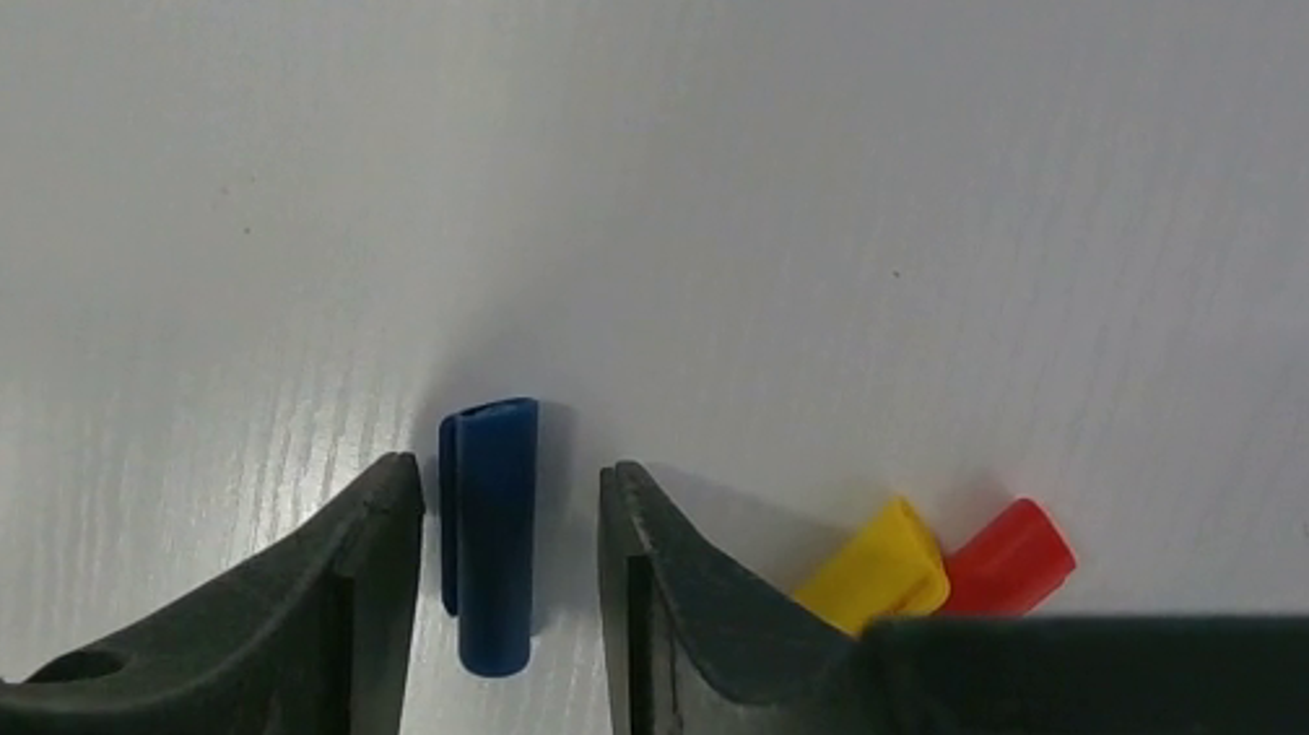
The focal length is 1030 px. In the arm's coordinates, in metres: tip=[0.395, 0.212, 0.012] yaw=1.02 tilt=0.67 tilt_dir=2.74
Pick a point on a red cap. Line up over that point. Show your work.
Red cap: pixel (1016, 562)
Spot straight below the gripper: (528, 468)
Error right in the picture ≈ 0.069 m
Error up in the picture ≈ -0.009 m
Picture right, in the arm's axes = (cos(yaw), sin(yaw)) = (cos(1.02), sin(1.02)) = (0.523, 0.852)
Picture up, in the arm's axes = (-sin(yaw), cos(yaw)) = (-0.852, 0.523)
Move = error right * picture right + error up * picture up = 0.069 * (0.523, 0.852) + (-0.009) * (-0.852, 0.523) = (0.044, 0.054) m
New position = tip + move = (0.395, 0.212) + (0.044, 0.054) = (0.439, 0.266) m
Distance to move = sqrt(0.044^2 + 0.054^2) = 0.070 m
Already lined up (within 0.02 m)? 0.070 >= 0.02, so no
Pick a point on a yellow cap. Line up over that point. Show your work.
Yellow cap: pixel (889, 570)
Spot straight below the gripper: (528, 468)
Error right in the picture ≈ 0.051 m
Error up in the picture ≈ -0.011 m
Picture right, in the arm's axes = (cos(yaw), sin(yaw)) = (cos(1.02), sin(1.02)) = (0.523, 0.852)
Picture up, in the arm's axes = (-sin(yaw), cos(yaw)) = (-0.852, 0.523)
Move = error right * picture right + error up * picture up = 0.051 * (0.523, 0.852) + (-0.011) * (-0.852, 0.523) = (0.036, 0.038) m
New position = tip + move = (0.395, 0.212) + (0.036, 0.038) = (0.431, 0.250) m
Distance to move = sqrt(0.036^2 + 0.038^2) = 0.052 m
Already lined up (within 0.02 m)? 0.052 >= 0.02, so no
